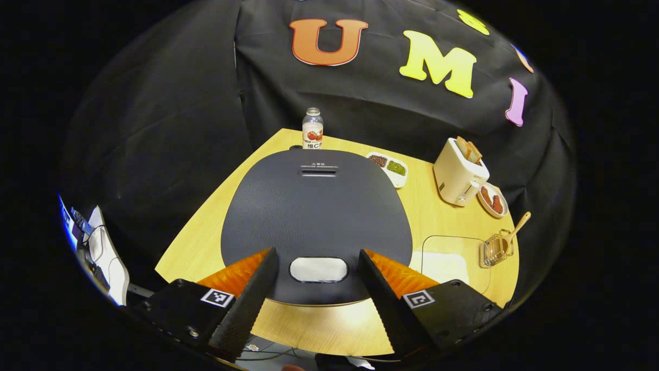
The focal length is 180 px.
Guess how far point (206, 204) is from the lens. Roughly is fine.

37 cm

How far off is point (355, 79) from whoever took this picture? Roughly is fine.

56 cm

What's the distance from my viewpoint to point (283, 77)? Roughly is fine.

59 cm

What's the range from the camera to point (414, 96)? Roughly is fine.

55 cm

